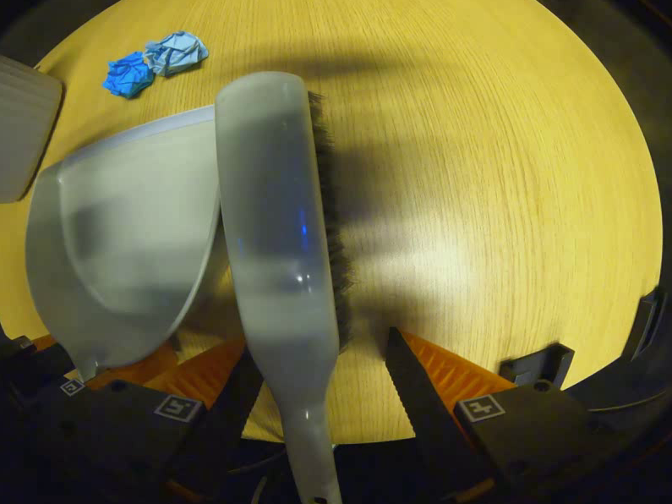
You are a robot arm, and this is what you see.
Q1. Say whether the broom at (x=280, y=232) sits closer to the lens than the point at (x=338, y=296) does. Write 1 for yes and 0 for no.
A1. 1

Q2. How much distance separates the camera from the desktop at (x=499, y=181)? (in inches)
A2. 4.9 in

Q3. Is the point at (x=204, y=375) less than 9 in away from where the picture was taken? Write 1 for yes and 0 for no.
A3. 1

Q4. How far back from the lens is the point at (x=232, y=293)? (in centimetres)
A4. 14.1 cm

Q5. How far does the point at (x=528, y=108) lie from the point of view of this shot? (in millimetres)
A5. 117 mm

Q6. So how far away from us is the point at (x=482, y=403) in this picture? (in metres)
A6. 0.067 m

